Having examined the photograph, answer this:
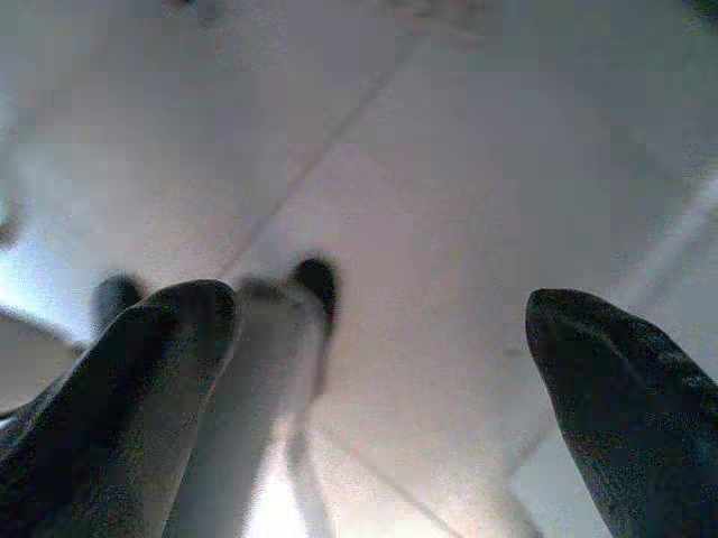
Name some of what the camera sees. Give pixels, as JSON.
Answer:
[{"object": "pale tiled floor", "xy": [448, 181]}]

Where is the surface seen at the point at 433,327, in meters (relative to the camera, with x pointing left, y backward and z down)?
(-0.099, -0.610, 0.086)

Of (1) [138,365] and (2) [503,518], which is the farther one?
(2) [503,518]

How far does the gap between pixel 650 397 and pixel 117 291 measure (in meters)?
0.65

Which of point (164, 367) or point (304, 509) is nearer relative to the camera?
point (164, 367)

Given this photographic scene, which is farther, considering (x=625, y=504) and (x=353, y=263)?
(x=353, y=263)

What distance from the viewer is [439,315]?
609 millimetres

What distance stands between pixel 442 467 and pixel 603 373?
61.0 cm

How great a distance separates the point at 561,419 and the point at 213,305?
0.07 meters

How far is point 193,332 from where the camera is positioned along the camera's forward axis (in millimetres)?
78

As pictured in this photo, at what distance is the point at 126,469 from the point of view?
6.0 centimetres

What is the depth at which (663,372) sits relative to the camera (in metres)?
0.06

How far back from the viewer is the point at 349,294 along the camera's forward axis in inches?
24.00

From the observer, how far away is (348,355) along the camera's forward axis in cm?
61.3

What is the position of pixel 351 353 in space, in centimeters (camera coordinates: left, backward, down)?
(1.0, -61.2, 12.1)

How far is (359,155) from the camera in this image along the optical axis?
604 mm

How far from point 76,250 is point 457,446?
573 mm

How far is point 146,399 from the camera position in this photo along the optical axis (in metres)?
0.06
